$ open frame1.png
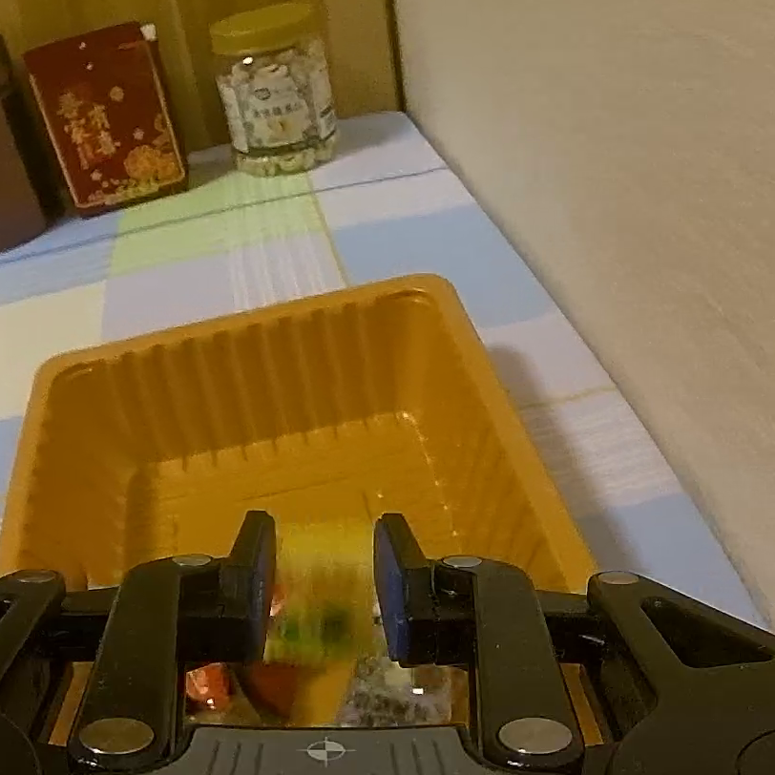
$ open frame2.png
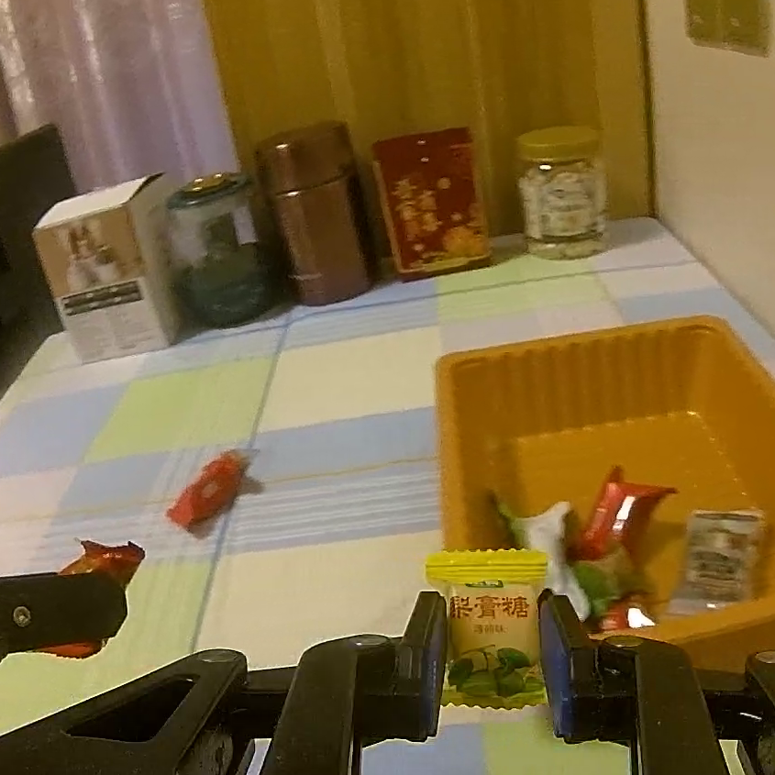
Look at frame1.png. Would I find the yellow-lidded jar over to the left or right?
left
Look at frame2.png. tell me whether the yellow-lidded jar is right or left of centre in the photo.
right
